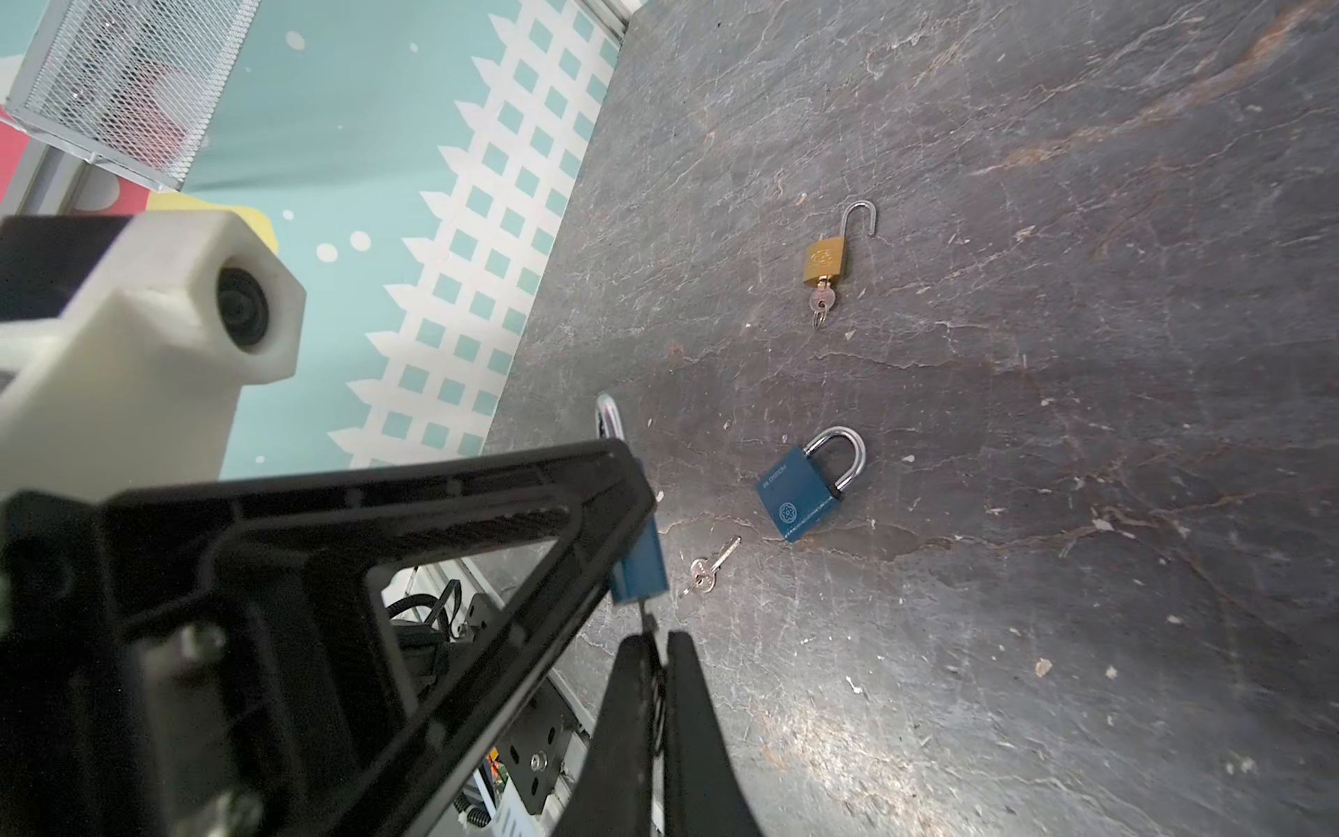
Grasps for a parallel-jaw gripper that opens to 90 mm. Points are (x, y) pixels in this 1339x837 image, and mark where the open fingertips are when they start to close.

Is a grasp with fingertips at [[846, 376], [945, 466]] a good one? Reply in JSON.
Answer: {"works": false, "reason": "misses"}

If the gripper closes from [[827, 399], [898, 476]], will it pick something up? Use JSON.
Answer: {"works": false, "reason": "slips"}

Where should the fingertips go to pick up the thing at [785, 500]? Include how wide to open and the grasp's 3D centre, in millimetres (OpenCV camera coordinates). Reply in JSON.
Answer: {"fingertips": [[792, 438], [850, 527]], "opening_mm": 58, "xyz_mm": [88, 40, 256]}

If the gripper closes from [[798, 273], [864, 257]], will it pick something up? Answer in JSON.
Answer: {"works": true}

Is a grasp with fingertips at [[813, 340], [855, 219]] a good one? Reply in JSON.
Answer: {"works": true}

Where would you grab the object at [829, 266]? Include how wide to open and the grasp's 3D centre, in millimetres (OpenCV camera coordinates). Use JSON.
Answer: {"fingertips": [[795, 285], [863, 272]], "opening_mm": 45, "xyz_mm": [105, -71, 291]}

